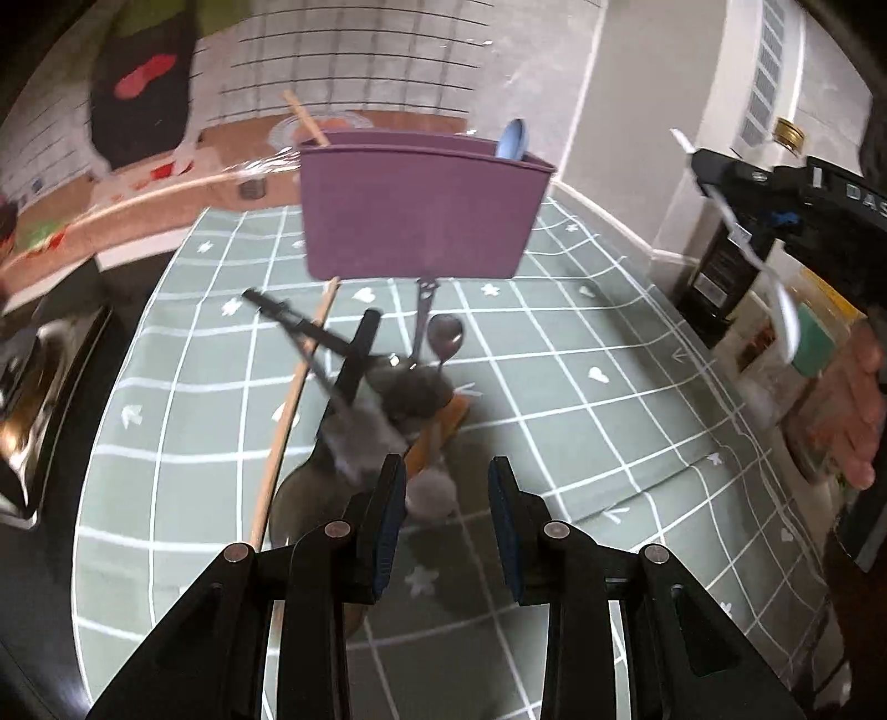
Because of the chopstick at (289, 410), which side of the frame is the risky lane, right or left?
left
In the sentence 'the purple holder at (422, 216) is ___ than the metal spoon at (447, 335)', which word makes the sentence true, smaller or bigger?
bigger
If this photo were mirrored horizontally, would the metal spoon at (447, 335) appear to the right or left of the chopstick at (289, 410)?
left
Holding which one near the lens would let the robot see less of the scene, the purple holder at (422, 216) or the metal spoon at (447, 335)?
the purple holder
